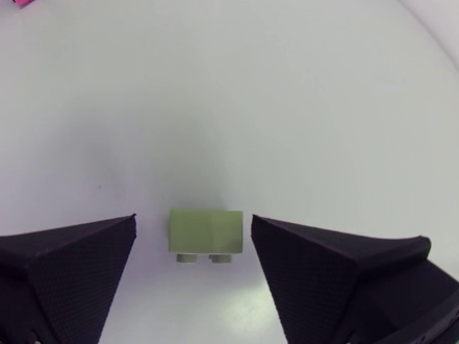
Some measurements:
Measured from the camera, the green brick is 97 mm away.
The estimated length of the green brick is 32 mm.
